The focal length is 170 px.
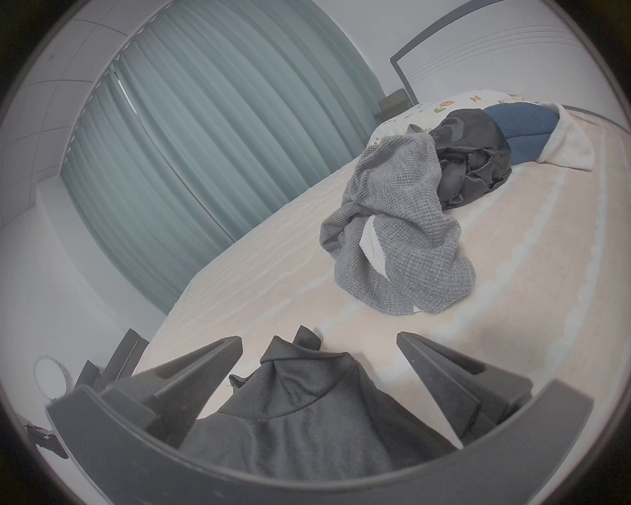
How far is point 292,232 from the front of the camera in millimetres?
487

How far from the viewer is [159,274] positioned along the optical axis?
4.849ft

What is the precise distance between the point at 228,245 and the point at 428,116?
157.4cm

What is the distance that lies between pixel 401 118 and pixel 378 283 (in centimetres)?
80.2

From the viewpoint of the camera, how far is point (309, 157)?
3.820 feet

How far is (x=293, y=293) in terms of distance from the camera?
0.255 m

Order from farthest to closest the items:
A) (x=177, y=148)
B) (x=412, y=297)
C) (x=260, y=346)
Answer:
(x=177, y=148), (x=260, y=346), (x=412, y=297)

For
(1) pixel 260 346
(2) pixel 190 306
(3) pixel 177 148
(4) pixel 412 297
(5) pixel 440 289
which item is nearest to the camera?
(5) pixel 440 289

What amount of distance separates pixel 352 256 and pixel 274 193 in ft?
4.021

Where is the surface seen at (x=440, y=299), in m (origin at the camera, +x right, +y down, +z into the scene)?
(0.093, 0.034, 0.106)

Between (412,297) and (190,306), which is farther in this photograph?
(190,306)

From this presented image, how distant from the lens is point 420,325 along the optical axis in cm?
12.0

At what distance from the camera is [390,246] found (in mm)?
132

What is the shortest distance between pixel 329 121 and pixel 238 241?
1.065m

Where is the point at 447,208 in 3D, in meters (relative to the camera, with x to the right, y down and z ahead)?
(0.182, -0.060, 0.192)

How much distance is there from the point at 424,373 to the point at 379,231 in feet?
0.376

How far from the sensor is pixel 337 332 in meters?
0.162

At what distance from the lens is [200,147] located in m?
1.010

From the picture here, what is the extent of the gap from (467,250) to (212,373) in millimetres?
222

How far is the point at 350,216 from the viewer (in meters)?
0.234

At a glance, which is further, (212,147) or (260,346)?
(212,147)

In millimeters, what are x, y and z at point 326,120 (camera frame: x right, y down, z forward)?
(82, -958, 1041)

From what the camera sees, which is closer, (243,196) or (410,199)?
(410,199)
